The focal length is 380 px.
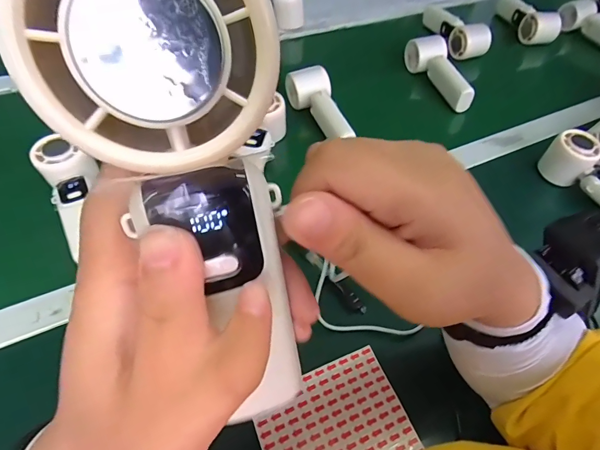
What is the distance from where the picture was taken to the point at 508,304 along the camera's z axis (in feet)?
0.564

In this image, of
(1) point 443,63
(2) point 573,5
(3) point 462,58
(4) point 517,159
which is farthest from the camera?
(2) point 573,5

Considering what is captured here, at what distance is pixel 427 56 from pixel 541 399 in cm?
56.7

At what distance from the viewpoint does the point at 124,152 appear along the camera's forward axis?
0.294ft

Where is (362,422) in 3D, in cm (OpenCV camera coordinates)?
(5.3, 16.7, 31.6)

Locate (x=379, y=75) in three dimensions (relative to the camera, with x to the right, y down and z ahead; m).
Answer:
(0.245, -0.459, 1.143)

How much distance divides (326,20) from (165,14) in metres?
0.841

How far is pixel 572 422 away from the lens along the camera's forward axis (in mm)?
205

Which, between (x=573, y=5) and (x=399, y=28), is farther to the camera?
(x=399, y=28)

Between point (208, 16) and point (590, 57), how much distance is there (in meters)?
1.040

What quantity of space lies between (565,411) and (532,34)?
2.572ft

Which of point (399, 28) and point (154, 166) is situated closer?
point (154, 166)

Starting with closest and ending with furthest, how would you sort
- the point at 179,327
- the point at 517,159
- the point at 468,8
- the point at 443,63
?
1. the point at 179,327
2. the point at 517,159
3. the point at 443,63
4. the point at 468,8

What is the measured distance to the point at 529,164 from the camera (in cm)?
50.8

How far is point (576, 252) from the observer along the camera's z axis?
0.603 feet

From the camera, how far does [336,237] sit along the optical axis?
0.125m

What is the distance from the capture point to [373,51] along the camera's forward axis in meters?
1.130

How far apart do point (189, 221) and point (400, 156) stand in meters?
0.070

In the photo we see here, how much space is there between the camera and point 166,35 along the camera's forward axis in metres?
0.079

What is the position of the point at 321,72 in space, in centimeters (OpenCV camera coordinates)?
(3.3, -22.8, 56.2)

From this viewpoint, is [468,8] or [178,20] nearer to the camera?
[178,20]

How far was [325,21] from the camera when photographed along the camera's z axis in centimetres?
81.3

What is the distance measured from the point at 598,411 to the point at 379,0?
925 millimetres
